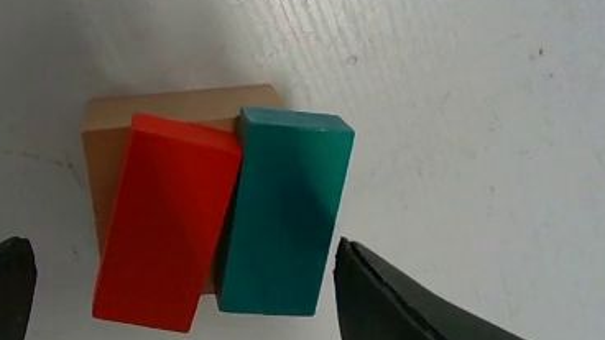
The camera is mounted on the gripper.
Which object has less sideways clearance from the picture's right border, the red block near (180,173) or the teal block near (296,151)?
A. the teal block B. the red block
-> A
If I drag the red block near (180,173) straight away from the teal block near (296,151), which way does it move in the image, right or left?
A. right B. left
-> B
If this photo were rotated 180 degrees, which would then sit nearer the bottom edge, the tan block near (212,107) or the red block near (180,173)?
A. the red block B. the tan block
-> B
